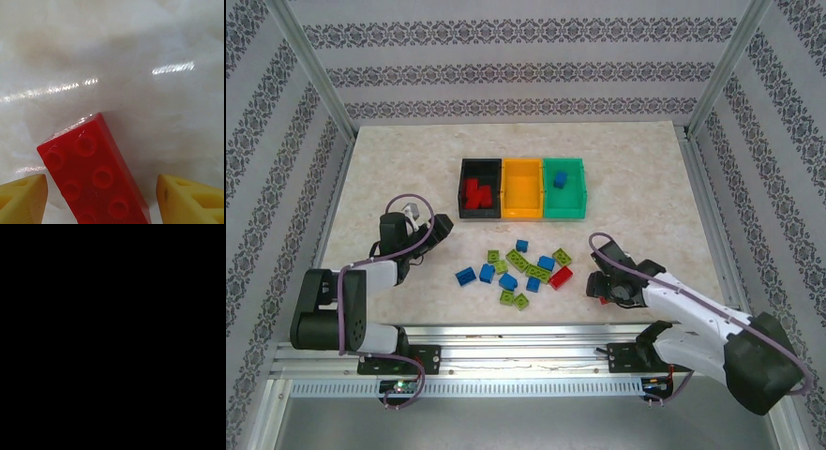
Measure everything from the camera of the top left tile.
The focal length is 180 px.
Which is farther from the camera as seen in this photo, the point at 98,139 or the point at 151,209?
the point at 151,209

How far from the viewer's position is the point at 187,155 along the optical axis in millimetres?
97

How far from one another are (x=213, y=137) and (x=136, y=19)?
0.070 metres

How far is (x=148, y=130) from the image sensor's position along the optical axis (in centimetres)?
9.6

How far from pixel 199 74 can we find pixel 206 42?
0.015 m

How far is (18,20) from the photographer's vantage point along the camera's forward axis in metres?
0.091

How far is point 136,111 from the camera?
95 mm

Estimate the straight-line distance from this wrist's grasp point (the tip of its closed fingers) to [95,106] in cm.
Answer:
3.9

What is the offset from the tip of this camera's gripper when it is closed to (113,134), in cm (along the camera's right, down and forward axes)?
(0.6, -2.4, 0.5)

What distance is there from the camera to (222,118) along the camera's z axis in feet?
0.305

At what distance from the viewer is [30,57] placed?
0.093 m

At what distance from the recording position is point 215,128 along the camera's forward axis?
0.308 feet

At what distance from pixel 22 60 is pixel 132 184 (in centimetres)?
8.5

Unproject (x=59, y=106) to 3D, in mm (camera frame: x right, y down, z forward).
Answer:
(-28, -3, 97)

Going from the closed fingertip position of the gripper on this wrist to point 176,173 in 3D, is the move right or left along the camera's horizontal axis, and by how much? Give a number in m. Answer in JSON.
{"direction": "right", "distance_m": 0.039}

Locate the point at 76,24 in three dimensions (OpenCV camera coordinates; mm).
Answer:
(-18, -43, 90)

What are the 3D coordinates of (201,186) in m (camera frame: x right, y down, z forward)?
(0.037, 0.031, 0.077)

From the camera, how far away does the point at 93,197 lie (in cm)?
8.5

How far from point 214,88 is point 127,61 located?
4.4cm

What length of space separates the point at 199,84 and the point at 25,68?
0.291 ft

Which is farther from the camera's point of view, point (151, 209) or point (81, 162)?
point (151, 209)

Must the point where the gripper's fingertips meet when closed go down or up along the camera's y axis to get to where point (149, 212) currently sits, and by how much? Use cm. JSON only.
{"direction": "down", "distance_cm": 2.0}

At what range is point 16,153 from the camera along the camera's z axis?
0.337 ft
